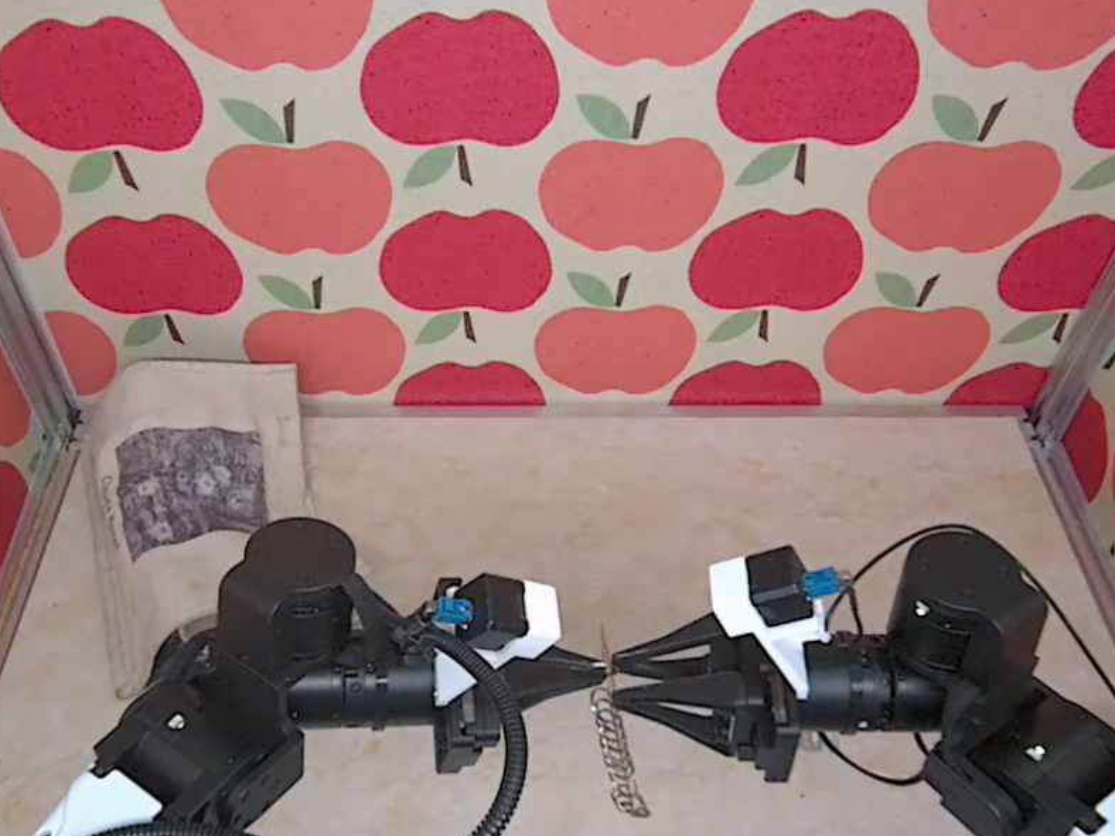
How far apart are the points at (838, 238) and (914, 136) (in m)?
0.13
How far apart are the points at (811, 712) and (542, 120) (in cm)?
66.8
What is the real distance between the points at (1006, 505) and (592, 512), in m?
0.46
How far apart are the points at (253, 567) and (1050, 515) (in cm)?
95.9
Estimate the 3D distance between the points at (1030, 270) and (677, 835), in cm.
71.9
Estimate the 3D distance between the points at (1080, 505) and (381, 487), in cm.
81.1
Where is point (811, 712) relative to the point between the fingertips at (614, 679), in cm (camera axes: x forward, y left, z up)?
-3.7, -10.7, -1.2
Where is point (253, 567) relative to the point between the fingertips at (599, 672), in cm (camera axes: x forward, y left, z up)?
-10.9, 18.4, 7.0
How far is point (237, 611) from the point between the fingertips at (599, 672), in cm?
22.7
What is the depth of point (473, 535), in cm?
112.9
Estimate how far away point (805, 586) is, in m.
0.53
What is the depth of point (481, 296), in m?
1.16
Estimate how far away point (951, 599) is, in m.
0.52
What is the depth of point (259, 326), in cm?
120.1
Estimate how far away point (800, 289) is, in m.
1.16
